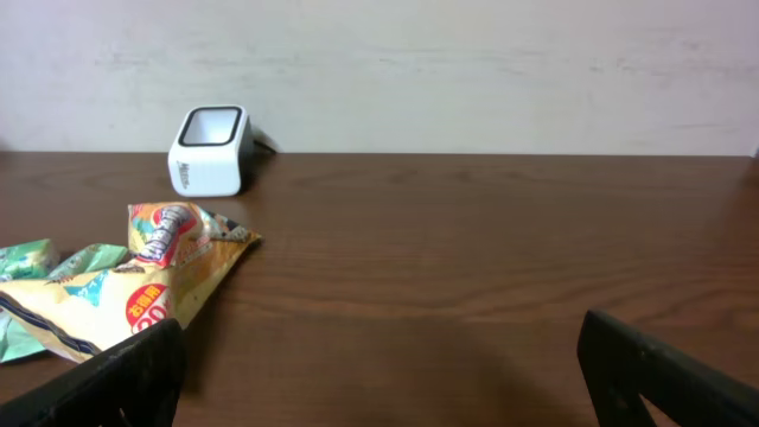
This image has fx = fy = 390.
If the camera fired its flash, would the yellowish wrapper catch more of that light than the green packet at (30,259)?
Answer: yes
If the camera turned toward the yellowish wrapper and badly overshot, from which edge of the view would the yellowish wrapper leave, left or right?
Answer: right
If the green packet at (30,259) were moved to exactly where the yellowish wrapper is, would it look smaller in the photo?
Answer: no
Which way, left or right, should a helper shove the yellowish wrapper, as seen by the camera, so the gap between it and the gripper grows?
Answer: left
